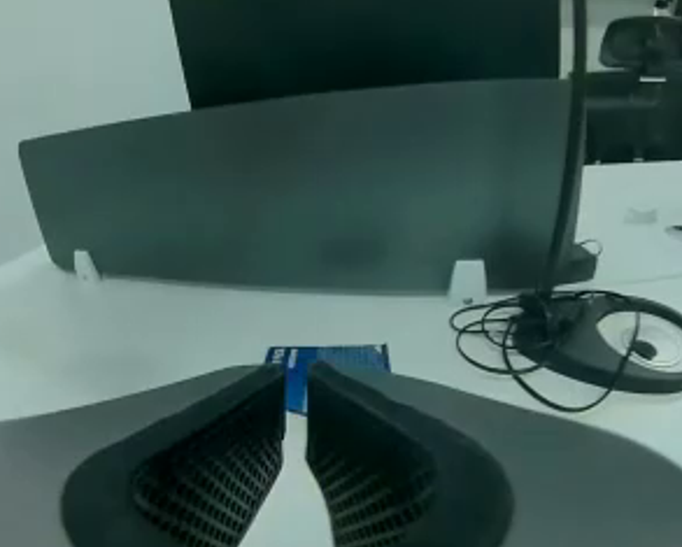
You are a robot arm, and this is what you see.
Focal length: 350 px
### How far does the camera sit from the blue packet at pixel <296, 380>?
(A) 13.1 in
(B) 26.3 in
A

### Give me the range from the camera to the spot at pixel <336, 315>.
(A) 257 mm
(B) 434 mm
B

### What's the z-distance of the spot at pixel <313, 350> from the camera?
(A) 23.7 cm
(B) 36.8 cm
B

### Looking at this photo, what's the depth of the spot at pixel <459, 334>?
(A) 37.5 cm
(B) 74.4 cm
A

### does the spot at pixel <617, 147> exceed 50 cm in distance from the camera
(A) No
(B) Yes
B

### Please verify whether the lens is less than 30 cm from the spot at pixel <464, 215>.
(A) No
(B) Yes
A

